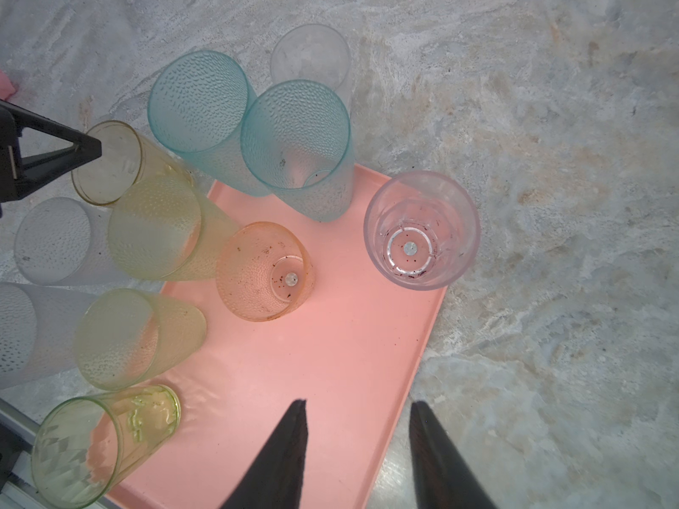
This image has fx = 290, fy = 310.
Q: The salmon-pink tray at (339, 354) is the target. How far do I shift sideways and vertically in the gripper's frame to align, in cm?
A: Left by 1.7cm, down by 12.5cm.
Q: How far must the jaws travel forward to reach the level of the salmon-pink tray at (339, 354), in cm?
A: 15.2cm.
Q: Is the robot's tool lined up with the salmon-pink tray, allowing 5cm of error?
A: No.
